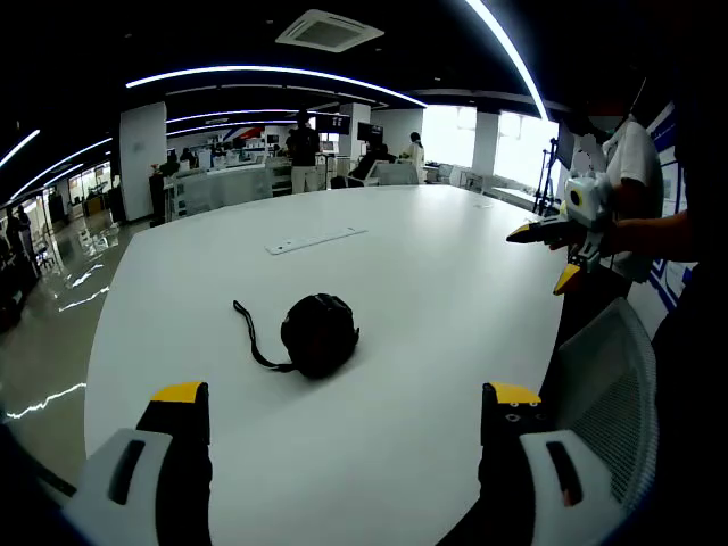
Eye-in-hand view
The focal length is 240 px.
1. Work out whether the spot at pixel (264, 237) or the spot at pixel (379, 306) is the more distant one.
spot at pixel (264, 237)
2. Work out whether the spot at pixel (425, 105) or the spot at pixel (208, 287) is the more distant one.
spot at pixel (425, 105)
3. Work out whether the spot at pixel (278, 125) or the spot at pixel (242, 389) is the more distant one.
spot at pixel (278, 125)
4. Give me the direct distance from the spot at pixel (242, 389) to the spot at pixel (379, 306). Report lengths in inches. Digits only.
9.7
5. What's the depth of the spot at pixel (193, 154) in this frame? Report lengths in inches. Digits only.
164.6
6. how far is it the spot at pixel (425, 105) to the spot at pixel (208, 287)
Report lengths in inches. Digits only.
281.4
